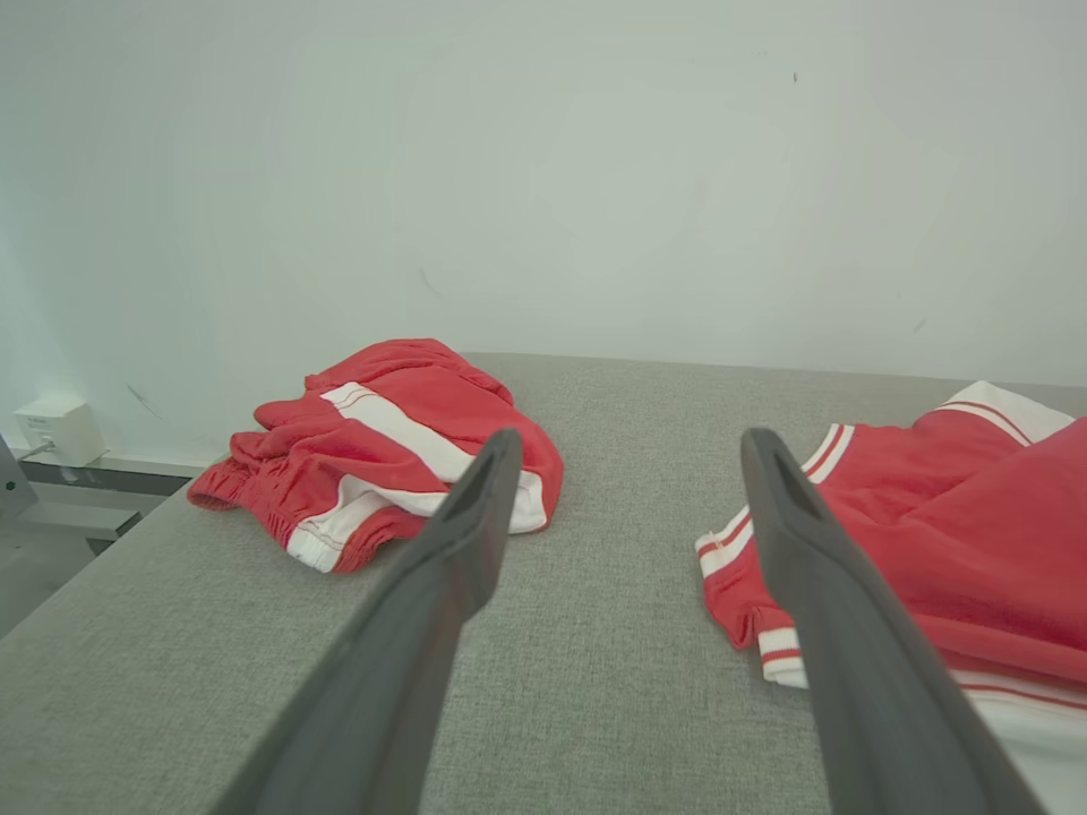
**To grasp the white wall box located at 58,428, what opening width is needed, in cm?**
~9.6 cm

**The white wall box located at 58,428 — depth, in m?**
~0.737 m

